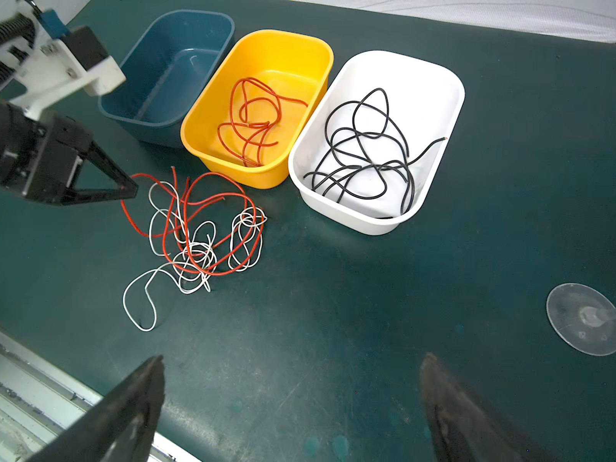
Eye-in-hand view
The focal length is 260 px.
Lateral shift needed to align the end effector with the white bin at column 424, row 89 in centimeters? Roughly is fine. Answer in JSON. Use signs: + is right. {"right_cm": 20}
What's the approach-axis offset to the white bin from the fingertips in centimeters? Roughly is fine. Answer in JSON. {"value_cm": 37}
